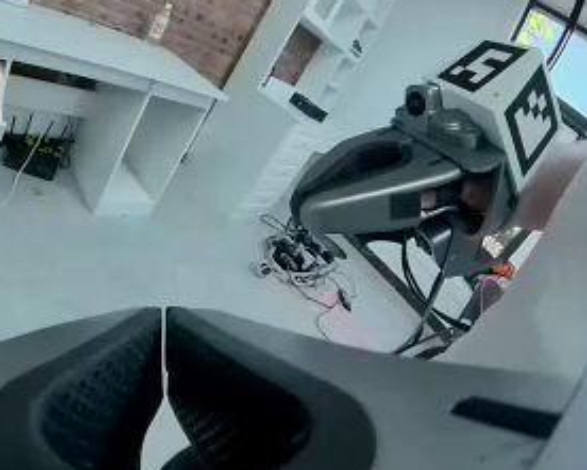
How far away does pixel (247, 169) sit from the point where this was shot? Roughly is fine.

2.02 metres

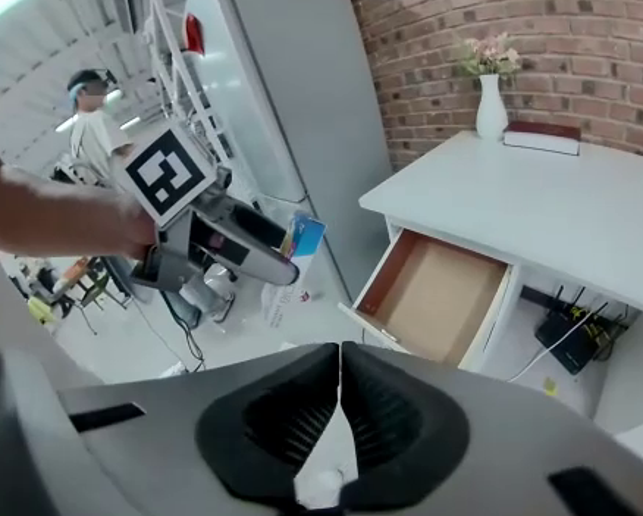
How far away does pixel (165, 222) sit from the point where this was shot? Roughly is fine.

0.17 metres

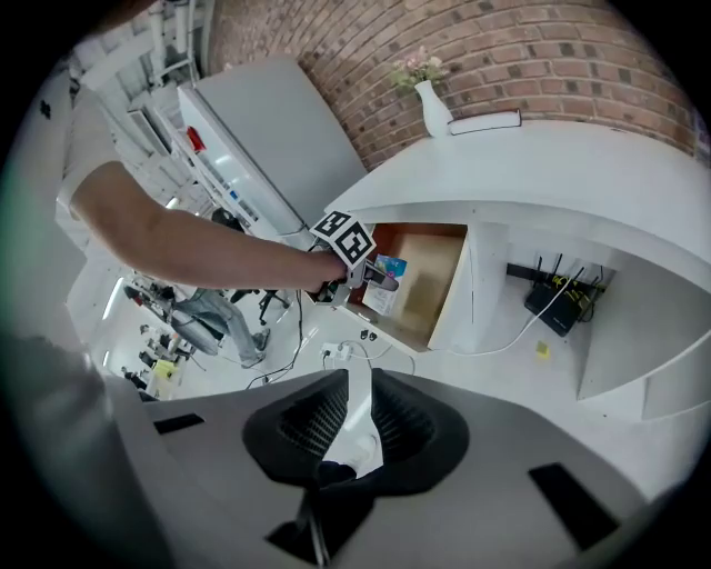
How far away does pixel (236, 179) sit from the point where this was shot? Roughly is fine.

0.70 metres

